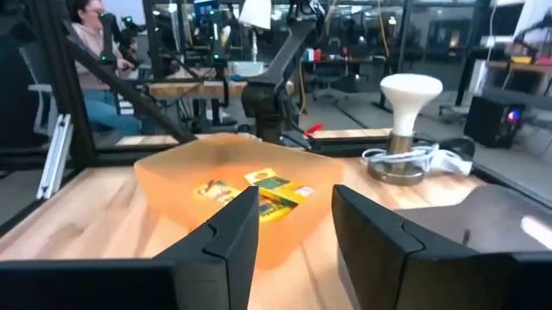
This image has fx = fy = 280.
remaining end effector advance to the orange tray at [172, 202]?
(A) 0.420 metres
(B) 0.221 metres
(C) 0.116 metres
(B)
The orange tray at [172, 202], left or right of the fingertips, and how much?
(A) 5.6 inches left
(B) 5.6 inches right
(A)
